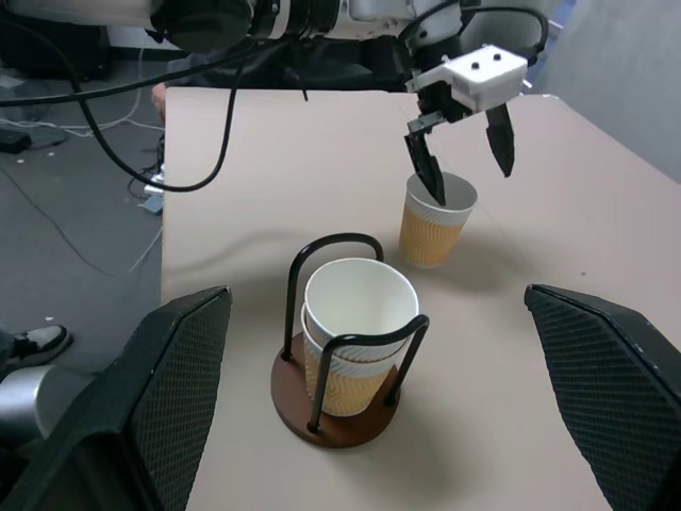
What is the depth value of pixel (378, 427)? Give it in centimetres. Depth: 30.4 centimetres.
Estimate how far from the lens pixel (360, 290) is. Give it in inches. Roughly 11.0 inches.
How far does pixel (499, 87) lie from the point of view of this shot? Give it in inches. 11.9 inches or so.
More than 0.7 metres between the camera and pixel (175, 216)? Nope.
